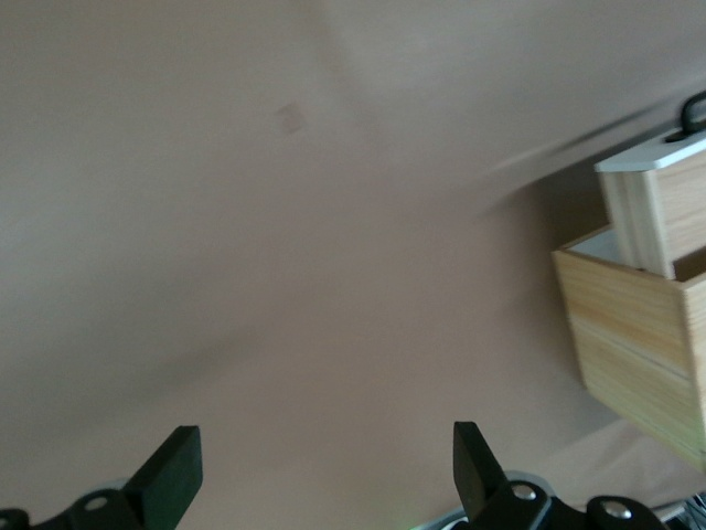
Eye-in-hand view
> I want to know how far the point at (673, 472) is from the camera. Answer in meters. Roughly is fine.
0.78 meters
> Give the depth of the point at (277, 42) relative to the camera. Answer in meters. Roughly is fine.
0.47 meters
> From the camera, how far is the point at (271, 38), in meters? Roughly is fine.
0.47 meters
